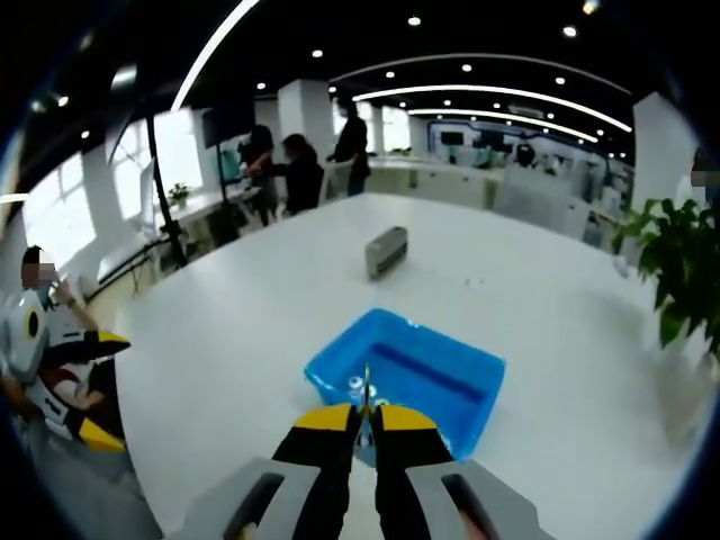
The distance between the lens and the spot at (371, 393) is 24.5 cm.
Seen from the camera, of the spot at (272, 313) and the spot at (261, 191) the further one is the spot at (261, 191).
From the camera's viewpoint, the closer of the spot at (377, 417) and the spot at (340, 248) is the spot at (377, 417).
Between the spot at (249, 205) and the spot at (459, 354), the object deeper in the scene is the spot at (249, 205).
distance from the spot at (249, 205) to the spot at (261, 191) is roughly 18.7 cm
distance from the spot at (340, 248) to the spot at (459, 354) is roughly 41.5 cm
